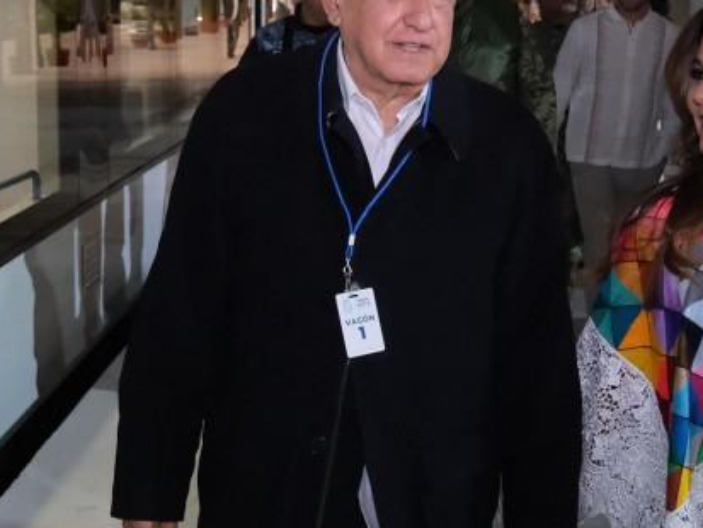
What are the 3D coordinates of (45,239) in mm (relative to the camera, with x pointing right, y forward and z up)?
(-997, 5567, 81)

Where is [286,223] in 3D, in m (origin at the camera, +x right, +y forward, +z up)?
(-0.09, 2.40, 0.06)

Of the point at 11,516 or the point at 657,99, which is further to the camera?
the point at 657,99

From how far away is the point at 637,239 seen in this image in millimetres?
2798

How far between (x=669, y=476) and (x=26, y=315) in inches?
117

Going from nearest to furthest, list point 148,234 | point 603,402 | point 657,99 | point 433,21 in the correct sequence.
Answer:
point 433,21 → point 603,402 → point 657,99 → point 148,234

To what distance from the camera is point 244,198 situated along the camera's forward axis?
2419mm

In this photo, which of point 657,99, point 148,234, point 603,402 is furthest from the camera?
point 148,234

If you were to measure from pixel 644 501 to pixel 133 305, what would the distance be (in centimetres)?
510

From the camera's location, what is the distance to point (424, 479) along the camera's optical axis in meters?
2.41

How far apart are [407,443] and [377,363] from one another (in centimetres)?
12

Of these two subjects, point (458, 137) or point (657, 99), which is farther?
point (657, 99)

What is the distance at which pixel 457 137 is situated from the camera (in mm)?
2390

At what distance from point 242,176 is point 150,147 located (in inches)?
225

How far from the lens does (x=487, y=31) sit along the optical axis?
22.0 feet

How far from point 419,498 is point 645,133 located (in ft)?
15.0

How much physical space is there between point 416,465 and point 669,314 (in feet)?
1.86

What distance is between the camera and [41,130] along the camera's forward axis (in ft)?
18.5

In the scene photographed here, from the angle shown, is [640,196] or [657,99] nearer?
[640,196]

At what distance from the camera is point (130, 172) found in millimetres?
7427

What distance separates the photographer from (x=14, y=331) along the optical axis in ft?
16.9

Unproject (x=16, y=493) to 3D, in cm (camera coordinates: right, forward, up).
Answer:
(-101, 514, -69)

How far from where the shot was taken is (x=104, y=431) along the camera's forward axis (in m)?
5.94
